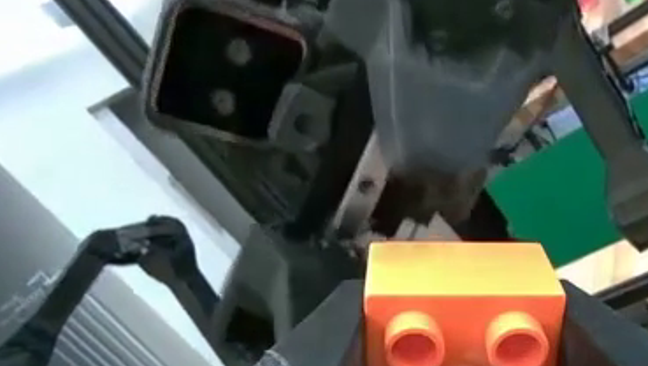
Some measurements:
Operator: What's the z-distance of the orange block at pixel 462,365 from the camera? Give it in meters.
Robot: 0.09
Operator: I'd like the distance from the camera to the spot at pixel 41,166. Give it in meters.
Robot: 4.20
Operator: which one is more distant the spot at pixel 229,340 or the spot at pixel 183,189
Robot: spot at pixel 183,189
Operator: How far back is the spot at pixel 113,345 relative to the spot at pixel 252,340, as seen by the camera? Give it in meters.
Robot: 3.78
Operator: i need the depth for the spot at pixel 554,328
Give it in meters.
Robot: 0.09
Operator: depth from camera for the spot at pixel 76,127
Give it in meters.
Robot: 4.49
